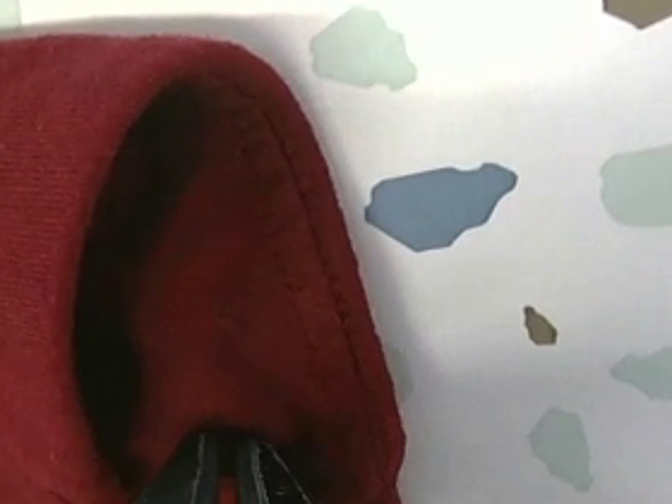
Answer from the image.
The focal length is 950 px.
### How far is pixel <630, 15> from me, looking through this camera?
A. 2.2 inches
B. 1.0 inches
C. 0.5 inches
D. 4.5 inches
D

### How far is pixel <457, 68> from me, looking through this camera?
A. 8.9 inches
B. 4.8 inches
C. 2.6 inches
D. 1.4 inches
B

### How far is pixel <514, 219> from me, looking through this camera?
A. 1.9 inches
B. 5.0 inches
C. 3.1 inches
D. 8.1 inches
B

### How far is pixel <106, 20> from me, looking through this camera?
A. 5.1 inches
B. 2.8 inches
A

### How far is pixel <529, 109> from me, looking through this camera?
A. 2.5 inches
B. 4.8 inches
B

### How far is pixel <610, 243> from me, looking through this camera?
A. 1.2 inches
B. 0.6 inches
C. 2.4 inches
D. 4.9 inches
D

